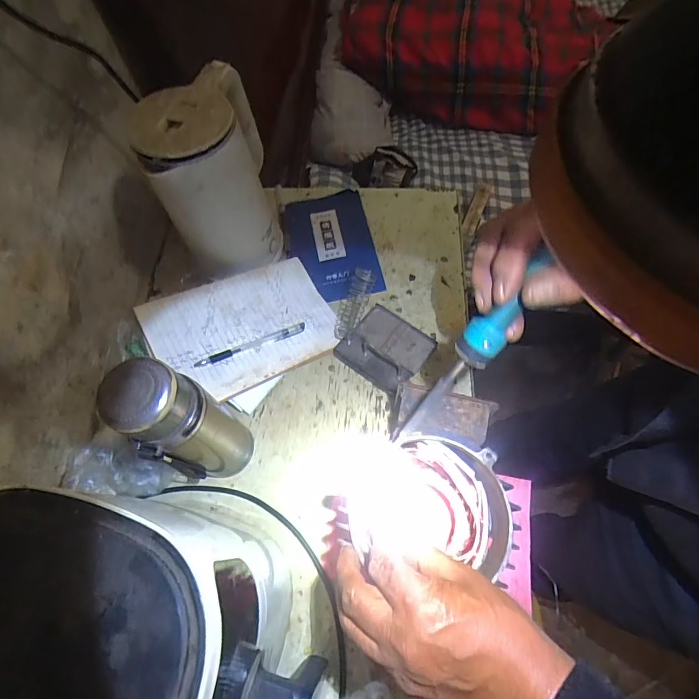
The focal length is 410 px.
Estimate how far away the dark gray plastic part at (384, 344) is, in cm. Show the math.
Edge pixels: (355, 326), (419, 372)
Physical size ~ 11.0 cm
Apparent size = sqrt((419 - 355)**2 + (372 - 326)**2) = 79 px
Distance = focal length * physical size / apparent size = 410 * 11.0 / 79 = 57.1 cm
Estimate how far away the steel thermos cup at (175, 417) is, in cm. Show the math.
Edge pixels: (101, 380), (252, 456)
Physical size ~ 17.7 cm
Apparent size = sqrt((252 - 101)**2 + (456 - 380)**2) = 169 px
Distance = focal length * physical size / apparent size = 410 * 17.7 / 169 = 42.9 cm
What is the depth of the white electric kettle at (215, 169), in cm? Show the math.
Edge pixels: (176, 87), (241, 272)
Physical size ~ 27.3 cm
Apparent size = sqrt((241 - 176)**2 + (272 - 87)**2) = 196 px
Distance = focal length * physical size / apparent size = 410 * 27.3 / 196 = 57.1 cm
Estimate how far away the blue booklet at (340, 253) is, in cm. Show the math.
Edge pixels: (317, 198), (343, 300)
Physical size ~ 17.1 cm
Apparent size = sqrt((343 - 317)**2 + (300 - 198)**2) = 105 px
Distance = focal length * physical size / apparent size = 410 * 17.1 / 105 = 66.8 cm
